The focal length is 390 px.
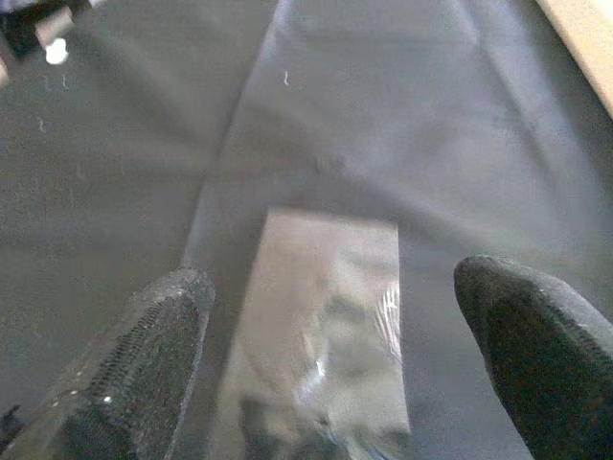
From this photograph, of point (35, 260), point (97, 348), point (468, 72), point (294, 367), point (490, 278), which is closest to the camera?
point (97, 348)

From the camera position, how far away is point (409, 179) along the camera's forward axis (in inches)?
8.45

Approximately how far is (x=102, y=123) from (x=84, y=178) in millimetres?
53

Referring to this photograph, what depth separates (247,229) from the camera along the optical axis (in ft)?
0.627

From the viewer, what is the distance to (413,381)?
0.144m

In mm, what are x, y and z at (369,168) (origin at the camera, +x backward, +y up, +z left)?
(-220, 34, -33)

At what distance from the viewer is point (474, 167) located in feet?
0.733

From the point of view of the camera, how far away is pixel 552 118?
0.850ft

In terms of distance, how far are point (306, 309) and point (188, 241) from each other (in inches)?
2.67

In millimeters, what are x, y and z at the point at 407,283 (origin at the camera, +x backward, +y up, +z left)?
(-171, -24, -43)

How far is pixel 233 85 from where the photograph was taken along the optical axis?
0.283m

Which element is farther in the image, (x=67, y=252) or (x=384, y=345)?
(x=67, y=252)

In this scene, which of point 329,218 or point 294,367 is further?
point 329,218

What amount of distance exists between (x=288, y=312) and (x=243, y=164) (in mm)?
99

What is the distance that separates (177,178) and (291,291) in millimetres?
98

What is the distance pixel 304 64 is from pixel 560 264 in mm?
227

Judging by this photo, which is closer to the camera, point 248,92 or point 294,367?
point 294,367

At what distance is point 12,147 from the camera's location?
235 millimetres

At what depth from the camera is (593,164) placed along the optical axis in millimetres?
226

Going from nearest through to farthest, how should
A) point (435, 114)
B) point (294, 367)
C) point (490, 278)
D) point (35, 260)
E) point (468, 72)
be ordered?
point (490, 278)
point (294, 367)
point (35, 260)
point (435, 114)
point (468, 72)

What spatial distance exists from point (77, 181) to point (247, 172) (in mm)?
94

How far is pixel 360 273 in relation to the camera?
0.174 meters

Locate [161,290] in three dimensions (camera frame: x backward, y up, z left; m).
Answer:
(-0.079, -0.013, 0.030)
